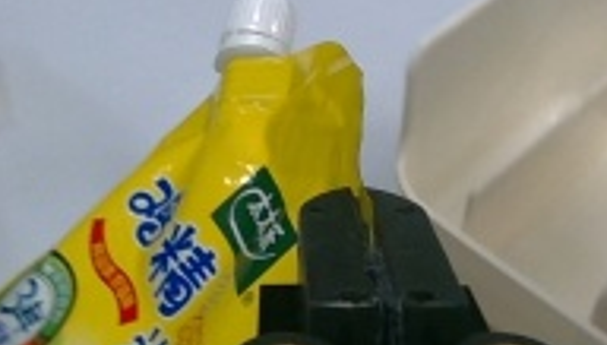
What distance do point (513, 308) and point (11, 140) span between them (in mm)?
244

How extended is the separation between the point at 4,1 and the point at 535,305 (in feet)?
1.148

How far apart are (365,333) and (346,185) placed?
0.058 meters

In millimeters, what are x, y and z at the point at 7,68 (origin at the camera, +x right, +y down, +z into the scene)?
(-158, -56, 368)

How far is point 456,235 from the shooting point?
0.729ft

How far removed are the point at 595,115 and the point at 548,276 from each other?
0.064 metres

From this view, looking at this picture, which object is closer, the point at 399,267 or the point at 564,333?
the point at 399,267

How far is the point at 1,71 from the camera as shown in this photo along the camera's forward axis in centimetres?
36.7

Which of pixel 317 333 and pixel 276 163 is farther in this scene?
pixel 276 163

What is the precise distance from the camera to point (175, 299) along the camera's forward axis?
17.0 centimetres

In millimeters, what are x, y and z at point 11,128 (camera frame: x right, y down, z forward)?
(-144, -22, 337)

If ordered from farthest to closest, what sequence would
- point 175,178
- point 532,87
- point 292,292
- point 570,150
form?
point 532,87
point 570,150
point 175,178
point 292,292

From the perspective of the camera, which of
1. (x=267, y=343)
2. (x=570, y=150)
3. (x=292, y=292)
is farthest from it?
(x=570, y=150)

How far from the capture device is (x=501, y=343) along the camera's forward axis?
0.242 feet

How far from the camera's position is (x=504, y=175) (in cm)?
22.6

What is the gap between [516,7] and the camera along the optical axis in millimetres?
253

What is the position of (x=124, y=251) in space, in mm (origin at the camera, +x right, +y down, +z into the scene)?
(-49, 22, 189)

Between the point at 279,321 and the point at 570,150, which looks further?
the point at 570,150

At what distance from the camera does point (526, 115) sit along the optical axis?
0.306m

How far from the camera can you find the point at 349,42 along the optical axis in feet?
1.217

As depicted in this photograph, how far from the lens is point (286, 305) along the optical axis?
3.59 inches

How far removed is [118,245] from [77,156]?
14.4cm

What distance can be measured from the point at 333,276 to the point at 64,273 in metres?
0.130
